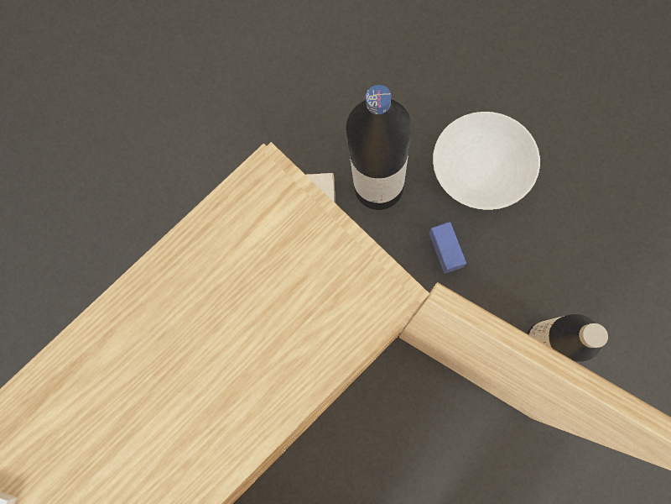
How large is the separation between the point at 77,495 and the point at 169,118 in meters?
0.776

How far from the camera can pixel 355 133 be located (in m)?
0.647

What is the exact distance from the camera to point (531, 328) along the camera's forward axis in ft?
2.645

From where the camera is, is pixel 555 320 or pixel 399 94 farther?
pixel 399 94

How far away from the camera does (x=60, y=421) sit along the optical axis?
0.334 metres

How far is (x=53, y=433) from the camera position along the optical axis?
13.10 inches

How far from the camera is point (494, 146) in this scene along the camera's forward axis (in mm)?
880

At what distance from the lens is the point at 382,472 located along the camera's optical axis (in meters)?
0.786

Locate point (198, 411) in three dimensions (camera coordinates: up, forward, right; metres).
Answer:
(-0.105, 0.328, -0.091)

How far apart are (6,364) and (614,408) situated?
956 millimetres

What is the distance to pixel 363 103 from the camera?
2.065ft

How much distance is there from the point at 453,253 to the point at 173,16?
29.08 inches

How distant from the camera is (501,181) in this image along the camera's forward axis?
86.7 centimetres

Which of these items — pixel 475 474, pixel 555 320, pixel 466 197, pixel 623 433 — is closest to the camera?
pixel 623 433

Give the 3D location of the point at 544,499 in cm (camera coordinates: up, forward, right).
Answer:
(-37.9, 75.8, 32.1)

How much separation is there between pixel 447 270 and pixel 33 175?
2.632ft

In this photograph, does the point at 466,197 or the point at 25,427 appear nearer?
the point at 25,427

